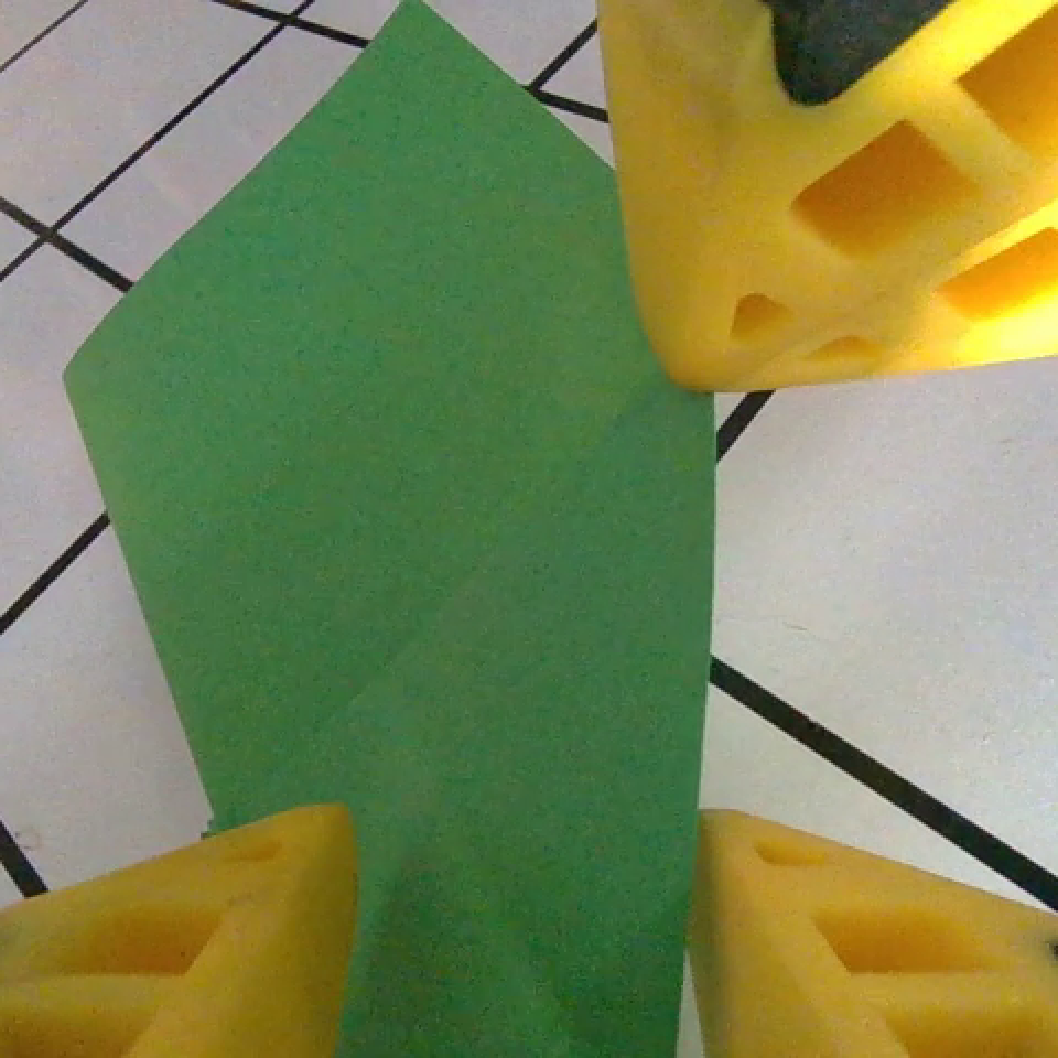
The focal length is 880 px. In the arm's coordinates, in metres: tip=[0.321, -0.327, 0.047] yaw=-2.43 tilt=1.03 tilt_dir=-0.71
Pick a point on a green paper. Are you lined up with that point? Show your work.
Green paper: at (402, 457)
Going straight down, the gripper lands at: (538, 870)
Offset right in the picture ≈ -0.018 m
Offset up in the picture ≈ 0.059 m
Picture right, in the arm's axes = (cos(yaw), sin(yaw)) = (cos(-2.43), sin(-2.43)) = (-0.757, -0.653)
Picture up, in the arm's axes = (-sin(yaw), cos(yaw)) = (0.653, -0.757)
Move = offset right × picture right + offset up × picture up = -0.018 × (-0.757, -0.653) + 0.059 × (0.653, -0.757) = (0.052, -0.033) m
Target = tip + move = (0.321, -0.327) + (0.052, -0.033) = (0.373, -0.360) m
Distance to move = √(0.052² + (-0.033)²) = 0.062 m
Lined up (within 0.02 m)? 0.062 ≥ 0.02, so no
